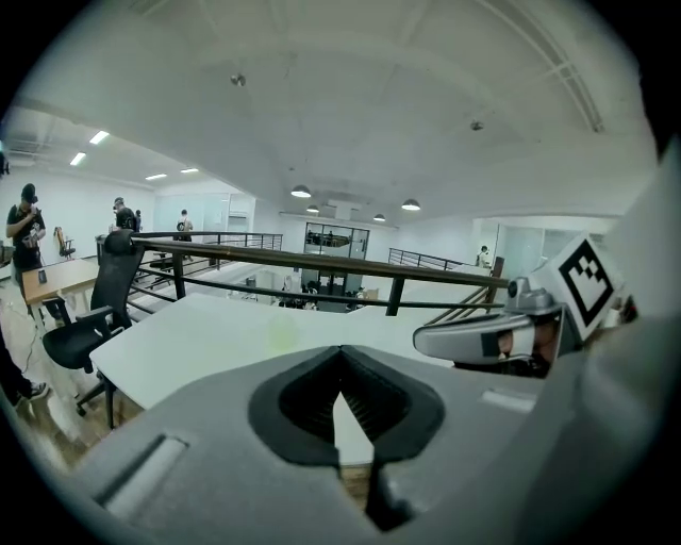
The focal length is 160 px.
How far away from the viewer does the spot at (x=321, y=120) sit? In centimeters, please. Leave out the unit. 258.8
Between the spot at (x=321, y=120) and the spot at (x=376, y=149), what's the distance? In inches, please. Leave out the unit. 59.4
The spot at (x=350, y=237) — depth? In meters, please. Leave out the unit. 7.148
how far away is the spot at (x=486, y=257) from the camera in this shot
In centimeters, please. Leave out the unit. 376.1
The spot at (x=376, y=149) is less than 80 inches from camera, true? No.
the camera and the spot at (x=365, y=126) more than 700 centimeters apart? No.
